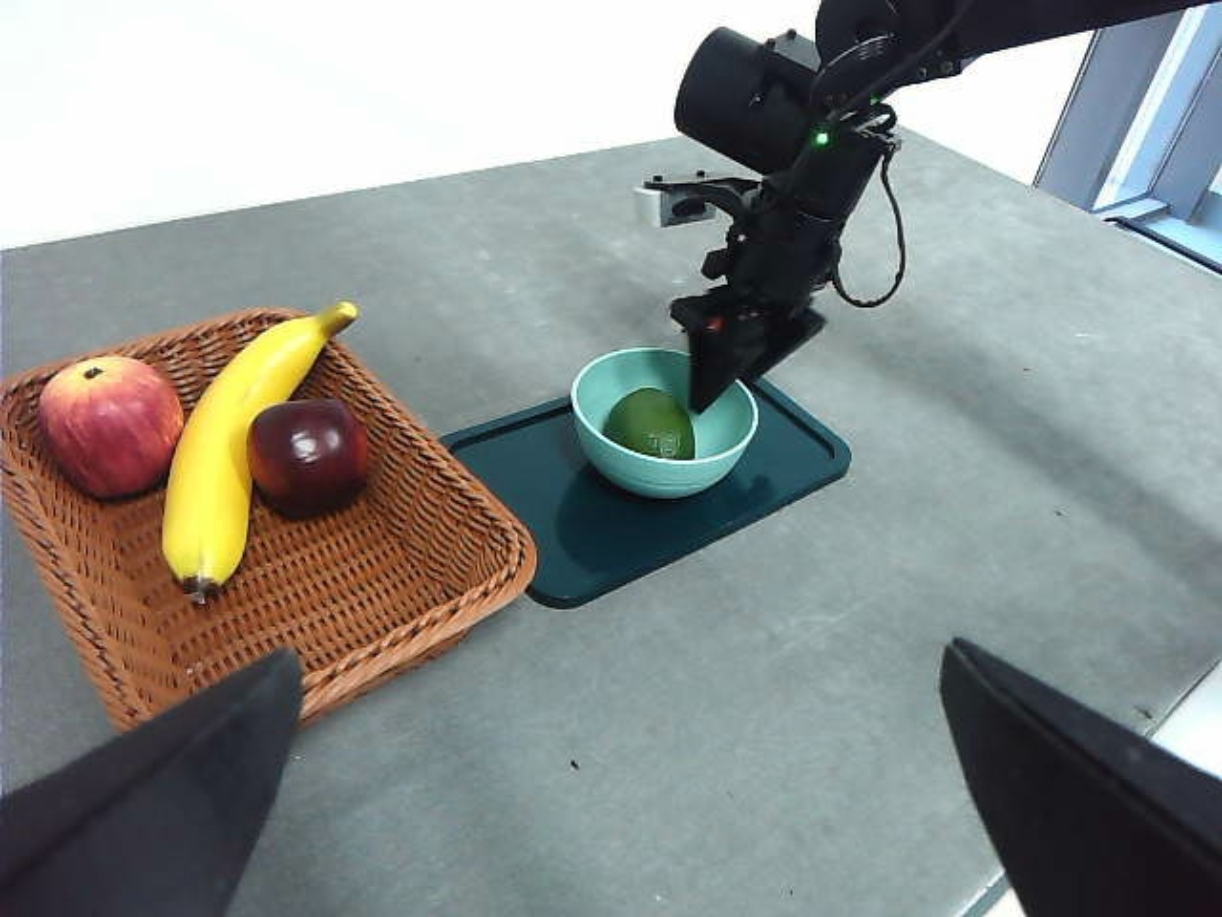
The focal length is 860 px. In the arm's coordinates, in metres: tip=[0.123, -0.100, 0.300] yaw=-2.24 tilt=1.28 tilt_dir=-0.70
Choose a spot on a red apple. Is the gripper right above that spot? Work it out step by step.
Red apple: at (107, 423)
Spot straight below the gripper: below the picture
Offset right in the picture ≈ -0.261 m
Offset up in the picture ≈ 0.302 m
Picture right, in the arm's axes = (cos(yaw), sin(yaw)) = (cos(-2.24), sin(-2.24)) = (-0.620, -0.784)
Picture up, in the arm's axes = (-sin(yaw), cos(yaw)) = (0.784, -0.620)
Move = offset right · picture right + offset up · picture up = -0.261 · (-0.620, -0.784) + 0.302 · (0.784, -0.620) = (0.399, 0.017) m
Goal = tip + move = (0.123, -0.100) + (0.399, 0.017) = (0.522, -0.083) m
Length of the move = √(0.399² + 0.017²) = 0.399 m
Lined up (within 0.02 m)? 0.399 ≥ 0.02, so no
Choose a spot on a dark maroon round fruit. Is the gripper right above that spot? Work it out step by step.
Dark maroon round fruit: at (308, 457)
Spot straight below the gripper: below the picture
Offset right in the picture ≈ -0.156 m
Offset up in the picture ≈ 0.299 m
Picture right, in the arm's axes = (cos(yaw), sin(yaw)) = (cos(-2.24), sin(-2.24)) = (-0.620, -0.784)
Picture up, in the arm's axes = (-sin(yaw), cos(yaw)) = (0.784, -0.620)
Move = offset right · picture right + offset up · picture up = -0.156 · (-0.620, -0.784) + 0.299 · (0.784, -0.620) = (0.331, -0.063) m
Goal = tip + move = (0.123, -0.100) + (0.331, -0.063) = (0.454, -0.163) m
Length of the move = √(0.331² + (-0.063)²) = 0.337 m
Lined up (within 0.02 m)? 0.337 ≥ 0.02, so no
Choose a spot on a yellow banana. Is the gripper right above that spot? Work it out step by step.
Yellow banana: at (235, 453)
Spot straight below the gripper: below the picture
Offset right in the picture ≈ -0.201 m
Offset up in the picture ≈ 0.312 m
Picture right, in the arm's axes = (cos(yaw), sin(yaw)) = (cos(-2.24), sin(-2.24)) = (-0.620, -0.784)
Picture up, in the arm's axes = (-sin(yaw), cos(yaw)) = (0.784, -0.620)
Move = offset right · picture right + offset up · picture up = -0.201 · (-0.620, -0.784) + 0.312 · (0.784, -0.620) = (0.369, -0.036) m
Goal = tip + move = (0.123, -0.100) + (0.369, -0.036) = (0.492, -0.136) m
Length of the move = √(0.369² + (-0.036)²) = 0.371 m
Lined up (within 0.02 m)? 0.371 ≥ 0.02, so no
